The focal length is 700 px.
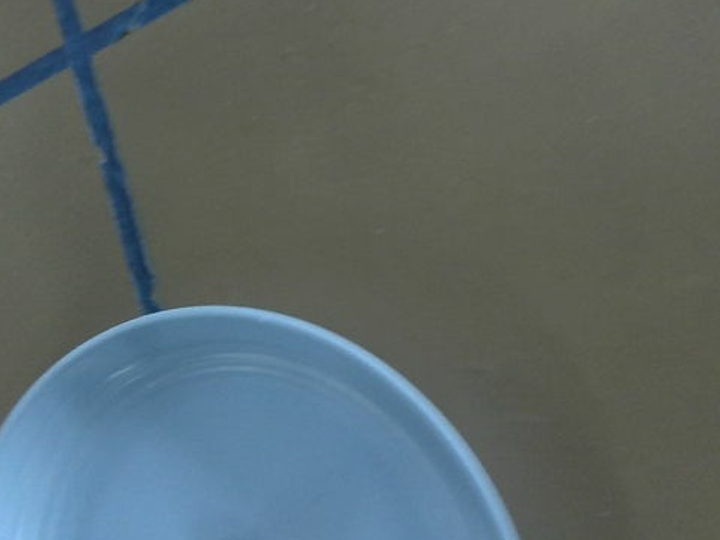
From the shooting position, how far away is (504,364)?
0.730ft

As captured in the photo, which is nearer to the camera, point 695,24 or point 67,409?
point 695,24

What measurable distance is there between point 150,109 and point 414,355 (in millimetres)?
135

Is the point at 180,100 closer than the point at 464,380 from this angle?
No

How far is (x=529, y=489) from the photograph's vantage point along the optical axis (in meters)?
0.220

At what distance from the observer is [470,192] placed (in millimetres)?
227

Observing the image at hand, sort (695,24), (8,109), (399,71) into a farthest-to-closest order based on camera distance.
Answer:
(8,109) > (399,71) > (695,24)

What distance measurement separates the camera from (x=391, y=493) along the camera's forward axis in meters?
0.229

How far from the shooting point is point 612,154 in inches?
8.48

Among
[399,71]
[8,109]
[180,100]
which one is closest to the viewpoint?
[399,71]

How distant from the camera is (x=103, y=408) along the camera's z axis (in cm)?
25.0

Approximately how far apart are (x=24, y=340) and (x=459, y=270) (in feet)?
0.575

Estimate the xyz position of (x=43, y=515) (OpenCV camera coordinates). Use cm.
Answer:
(-11.7, 9.1, 25.8)

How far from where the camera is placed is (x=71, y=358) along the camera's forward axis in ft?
0.774

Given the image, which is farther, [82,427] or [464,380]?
[82,427]

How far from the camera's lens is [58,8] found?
0.889ft

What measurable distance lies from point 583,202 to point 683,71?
4.8cm

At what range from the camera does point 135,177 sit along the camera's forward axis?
262mm

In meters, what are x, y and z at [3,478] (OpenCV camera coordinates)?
(-0.129, 0.075, 0.250)

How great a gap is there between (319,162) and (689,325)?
12.6 centimetres

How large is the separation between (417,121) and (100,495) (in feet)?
0.584

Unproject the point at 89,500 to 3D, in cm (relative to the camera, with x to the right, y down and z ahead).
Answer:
(-10.0, 8.5, 25.9)

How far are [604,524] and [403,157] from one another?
0.128 metres
